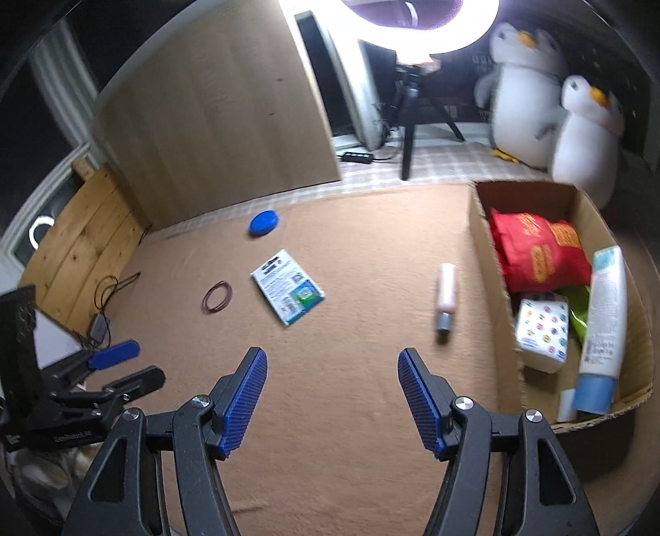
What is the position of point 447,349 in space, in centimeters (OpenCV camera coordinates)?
(10.9, 6.0, 21.7)

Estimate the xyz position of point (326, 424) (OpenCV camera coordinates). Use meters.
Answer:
(-0.005, 0.128, 0.212)

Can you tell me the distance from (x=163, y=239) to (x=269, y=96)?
43.7cm

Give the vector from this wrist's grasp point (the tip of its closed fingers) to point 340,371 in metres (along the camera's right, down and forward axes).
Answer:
(0.008, 0.047, 0.109)

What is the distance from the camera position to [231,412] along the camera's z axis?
72mm

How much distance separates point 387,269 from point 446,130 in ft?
1.235

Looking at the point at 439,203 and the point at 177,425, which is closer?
the point at 177,425

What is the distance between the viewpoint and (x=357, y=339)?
253 mm

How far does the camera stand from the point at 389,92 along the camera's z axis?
0.360 metres

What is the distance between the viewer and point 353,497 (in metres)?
0.164

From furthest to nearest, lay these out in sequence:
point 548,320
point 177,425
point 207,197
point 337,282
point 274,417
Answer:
point 207,197
point 337,282
point 274,417
point 548,320
point 177,425

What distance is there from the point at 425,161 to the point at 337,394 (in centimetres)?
40.5

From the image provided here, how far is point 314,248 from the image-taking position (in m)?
0.346

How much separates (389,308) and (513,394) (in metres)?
0.153

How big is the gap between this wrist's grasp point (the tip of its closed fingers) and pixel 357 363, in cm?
11.8

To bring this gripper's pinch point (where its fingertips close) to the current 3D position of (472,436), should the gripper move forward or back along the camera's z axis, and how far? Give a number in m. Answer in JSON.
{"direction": "back", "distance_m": 0.072}

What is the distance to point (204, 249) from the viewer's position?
1.444 ft

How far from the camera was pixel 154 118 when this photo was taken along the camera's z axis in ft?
1.173

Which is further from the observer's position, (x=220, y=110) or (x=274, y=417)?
(x=220, y=110)

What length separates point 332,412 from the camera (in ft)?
0.713

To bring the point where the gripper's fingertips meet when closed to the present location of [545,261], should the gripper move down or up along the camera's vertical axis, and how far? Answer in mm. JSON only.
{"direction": "up", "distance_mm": 59}

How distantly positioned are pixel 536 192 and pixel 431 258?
0.169 meters

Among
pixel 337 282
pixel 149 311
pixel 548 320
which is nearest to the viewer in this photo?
pixel 548 320

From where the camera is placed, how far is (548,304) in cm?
16.9

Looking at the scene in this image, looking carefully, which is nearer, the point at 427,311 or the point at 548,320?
the point at 548,320

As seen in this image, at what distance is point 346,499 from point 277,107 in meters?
0.526

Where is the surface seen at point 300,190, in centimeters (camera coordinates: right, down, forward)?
(-5.8, -17.9, 45.1)
